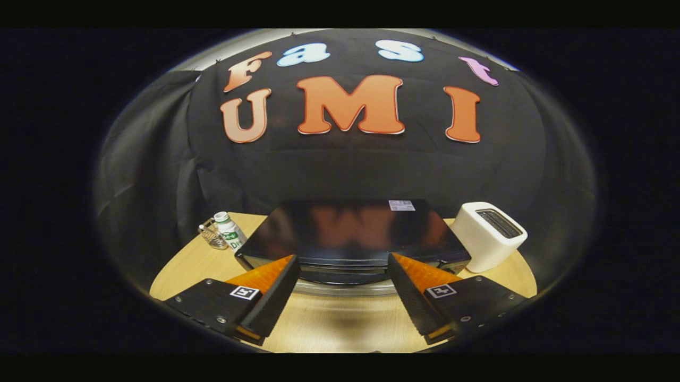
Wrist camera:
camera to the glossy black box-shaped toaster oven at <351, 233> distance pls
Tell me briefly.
27.3 centimetres from the camera.
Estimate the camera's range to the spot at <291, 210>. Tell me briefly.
The spot at <291, 210> sits about 35.6 centimetres away.
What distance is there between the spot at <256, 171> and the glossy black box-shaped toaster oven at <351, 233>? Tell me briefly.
The distance is about 55.2 centimetres.
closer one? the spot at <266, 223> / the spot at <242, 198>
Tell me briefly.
The spot at <266, 223>, by the look of it.
